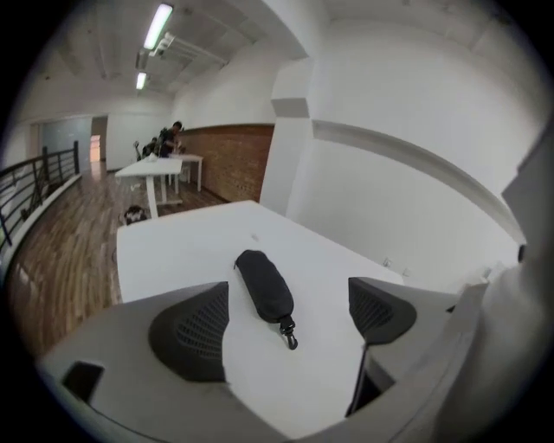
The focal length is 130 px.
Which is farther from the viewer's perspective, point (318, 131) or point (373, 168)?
point (318, 131)

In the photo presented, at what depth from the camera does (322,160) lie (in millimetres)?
1290

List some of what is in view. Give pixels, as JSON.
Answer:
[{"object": "glasses case", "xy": [265, 283]}]

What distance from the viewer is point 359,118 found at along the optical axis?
0.873 meters

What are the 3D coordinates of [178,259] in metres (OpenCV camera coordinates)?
(-0.242, 0.092, 0.259)

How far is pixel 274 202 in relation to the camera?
1.491 meters

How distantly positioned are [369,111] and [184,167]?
12.200 ft

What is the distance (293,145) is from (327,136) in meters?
0.381

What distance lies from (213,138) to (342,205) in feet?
8.414

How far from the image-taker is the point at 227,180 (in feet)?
7.002

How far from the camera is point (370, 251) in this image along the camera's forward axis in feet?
3.967

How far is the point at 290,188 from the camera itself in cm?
135.3

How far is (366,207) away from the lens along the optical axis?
3.802ft

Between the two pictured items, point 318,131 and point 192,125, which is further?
point 192,125

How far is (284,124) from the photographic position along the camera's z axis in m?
1.229

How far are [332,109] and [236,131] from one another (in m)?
1.514

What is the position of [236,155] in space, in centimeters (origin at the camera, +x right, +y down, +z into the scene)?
(-69.4, -104.4, 190.0)

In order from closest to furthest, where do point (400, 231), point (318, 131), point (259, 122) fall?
1. point (400, 231)
2. point (318, 131)
3. point (259, 122)
